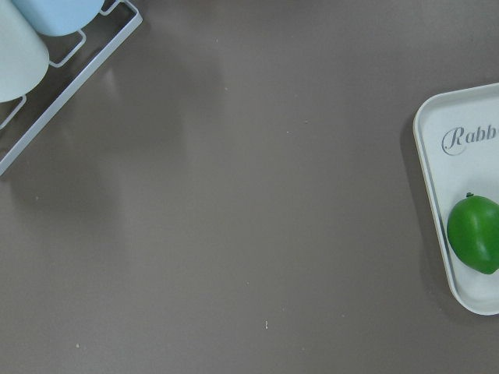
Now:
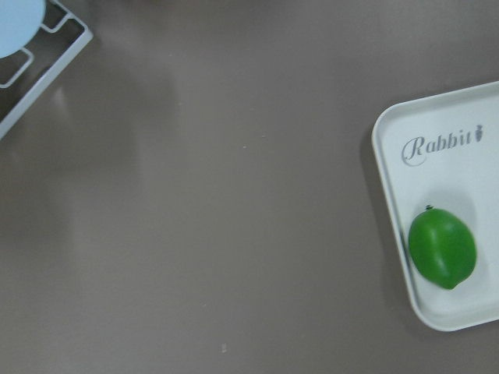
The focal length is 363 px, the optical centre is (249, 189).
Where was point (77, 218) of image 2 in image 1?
[125, 196]
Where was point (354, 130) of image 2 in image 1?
[396, 118]
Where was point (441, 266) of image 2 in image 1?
[483, 251]
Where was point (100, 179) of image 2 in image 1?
[147, 159]
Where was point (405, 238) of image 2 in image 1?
[444, 225]
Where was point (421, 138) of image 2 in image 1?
[461, 128]
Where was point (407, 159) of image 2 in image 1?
[447, 148]
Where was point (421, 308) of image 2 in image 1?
[459, 292]
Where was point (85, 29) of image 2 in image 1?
[136, 12]
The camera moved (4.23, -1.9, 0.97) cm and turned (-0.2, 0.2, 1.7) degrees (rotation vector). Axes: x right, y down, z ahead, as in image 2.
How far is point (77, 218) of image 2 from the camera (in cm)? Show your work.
Same point in image 1: (125, 196)
Lens distortion: small
Without the rotation = (125, 196) rotated by (0.2, -0.2, -1.7) degrees = (124, 198)
Shift in x = 124 - 77 = 47 px
Pixels from centre = 124 - 249 = -125 px
Depth = (focal length × move right - pixels from centre × move ahead) / shift = (363 × 4.23 - (-125) × 0.97) / 47 = (1535.49 - (-121.25)) / 47 = 1656.74 / 47 = 35.2 cm
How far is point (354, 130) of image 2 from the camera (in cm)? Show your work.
Same point in image 1: (396, 118)
Lens distortion: small
Without the rotation = (396, 118) rotated by (0.2, -0.2, -1.7) degrees = (392, 112)
Shift in x = 392 - 354 = 38 px
Pixels from centre = 392 - 249 = 143 px
Depth = (focal length × move right - pixels from centre × move ahead) / shift = (363 × 4.23 - 143 × 0.97) / 38 = (1535.49 - 138.71) / 38 = 1396.78 / 38 = 36.8 cm
